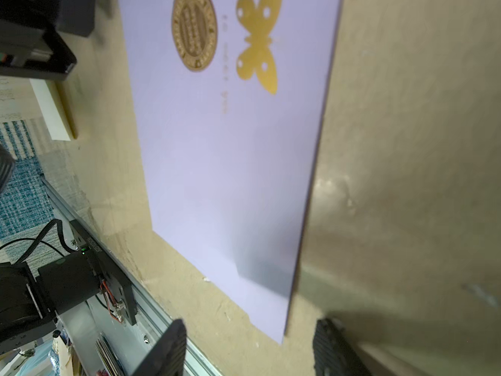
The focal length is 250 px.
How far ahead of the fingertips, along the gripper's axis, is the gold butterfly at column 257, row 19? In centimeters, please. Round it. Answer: about 2 centimeters
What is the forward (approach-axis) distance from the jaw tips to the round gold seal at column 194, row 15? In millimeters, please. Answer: about 41 millimeters
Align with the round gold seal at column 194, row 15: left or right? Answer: left
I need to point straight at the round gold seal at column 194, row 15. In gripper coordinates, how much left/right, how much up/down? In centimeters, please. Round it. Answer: left by 2 centimeters / up by 10 centimeters
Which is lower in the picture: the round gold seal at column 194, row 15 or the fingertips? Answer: the fingertips
